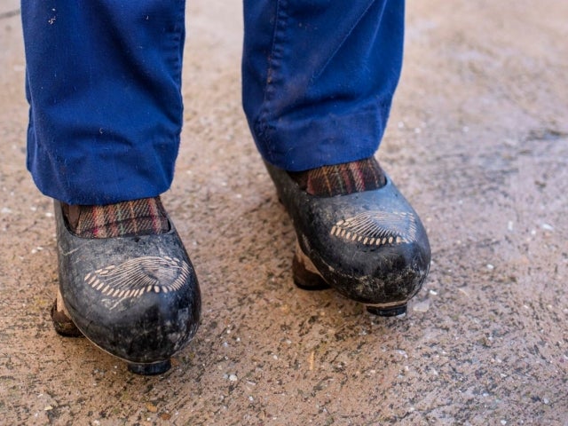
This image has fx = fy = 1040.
the spot at (82, 111) observed depth = 80.9 centimeters
range the plaid sock @ (118, 218) to the spot at (412, 281) = 24.4 centimeters
range to the plaid sock @ (118, 218) = 84.0 centimeters
depth to the spot at (350, 11) = 86.3 centimeters
